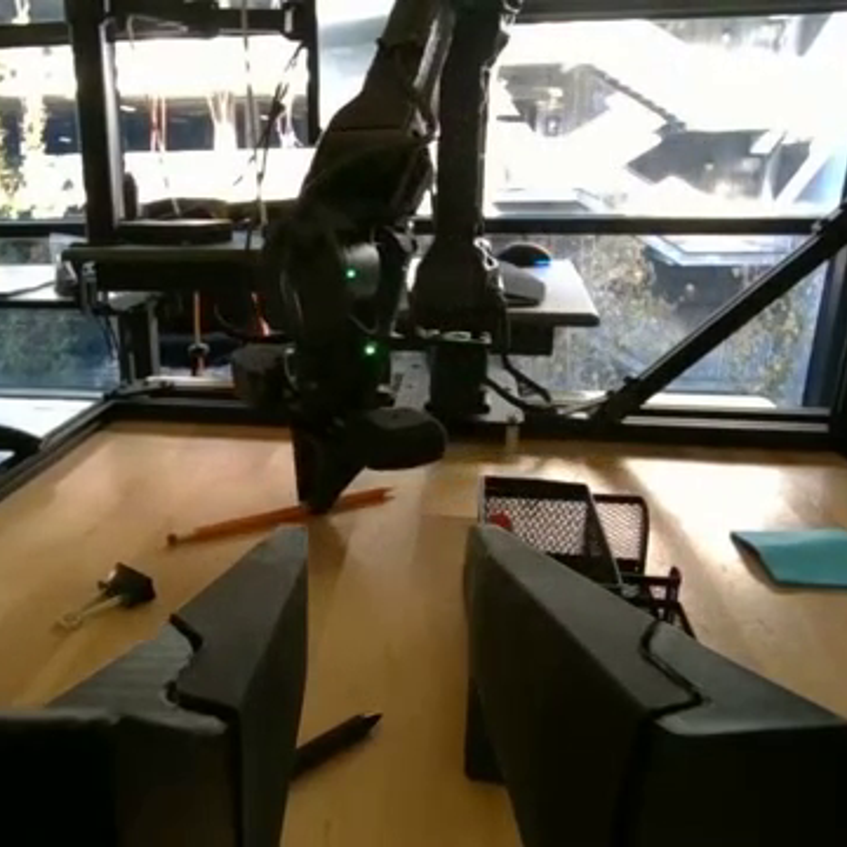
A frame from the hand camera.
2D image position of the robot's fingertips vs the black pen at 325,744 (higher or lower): higher
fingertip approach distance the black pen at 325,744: 17.3 centimeters
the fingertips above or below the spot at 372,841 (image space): above
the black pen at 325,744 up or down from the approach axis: down
